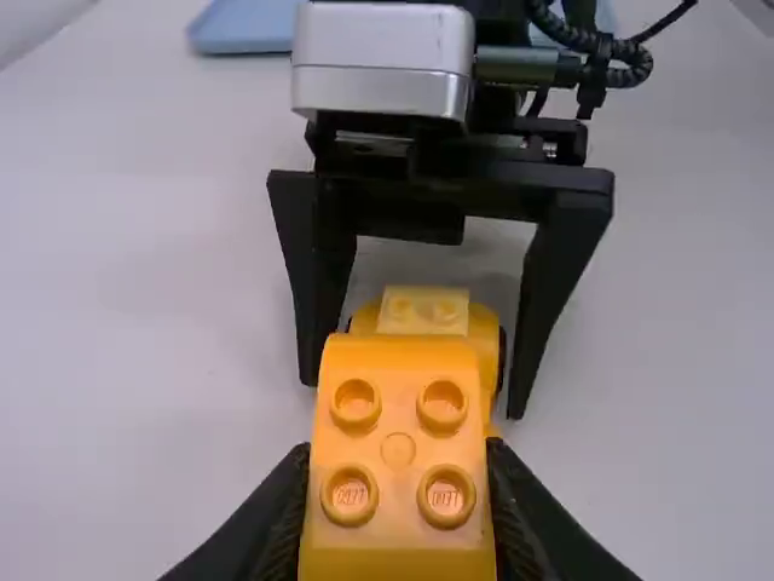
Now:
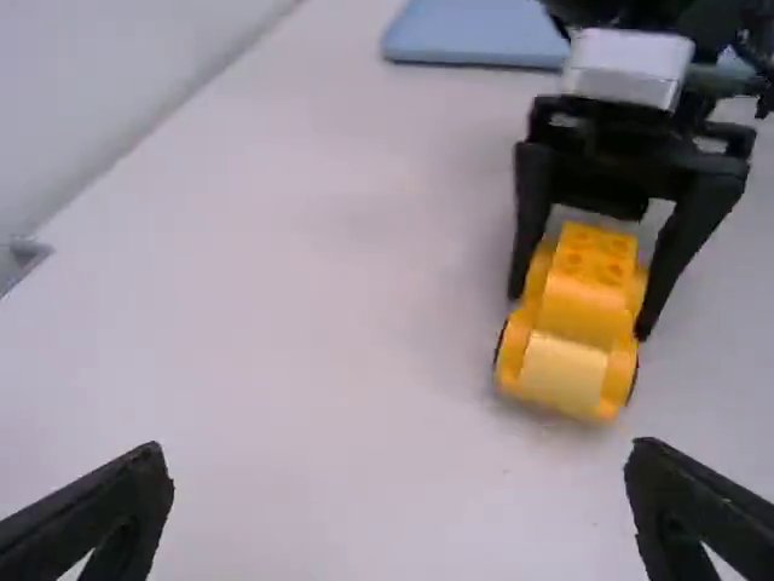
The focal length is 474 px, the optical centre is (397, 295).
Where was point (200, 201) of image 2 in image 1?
out of view
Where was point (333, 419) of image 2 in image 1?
[52, 560]
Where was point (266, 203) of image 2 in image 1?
[16, 246]
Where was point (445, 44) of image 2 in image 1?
[268, 32]
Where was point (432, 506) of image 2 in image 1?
out of view
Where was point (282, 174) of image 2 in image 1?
[46, 205]
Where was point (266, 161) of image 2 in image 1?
[28, 189]
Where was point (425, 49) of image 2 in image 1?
[242, 39]
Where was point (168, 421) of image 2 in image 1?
out of view
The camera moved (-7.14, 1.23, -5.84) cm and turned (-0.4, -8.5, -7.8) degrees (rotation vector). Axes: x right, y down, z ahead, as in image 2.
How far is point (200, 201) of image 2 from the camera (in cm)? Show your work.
In image 1: out of view, so can't triangulate
Estimated depth ≈ 36.1 cm
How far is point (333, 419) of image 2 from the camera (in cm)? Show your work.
In image 1: (52, 560)
Lens distortion: small
Without the rotation = (52, 560) rotated by (0.4, 8.5, 7.8) degrees = (122, 491)
Parallax in x = 122 − 333 = -211 px
Pixels from centre = 122 − 397 = -275 px
Depth = (focal length × move right − pixels from centre × move ahead) ÷ parallax = (474 × (-7.14) − (-275) × (-5.84)) ÷ (-211) = (-3384.36 − 1606) ÷ (-211) = -4990.36 ÷ (-211) = 23.7 cm
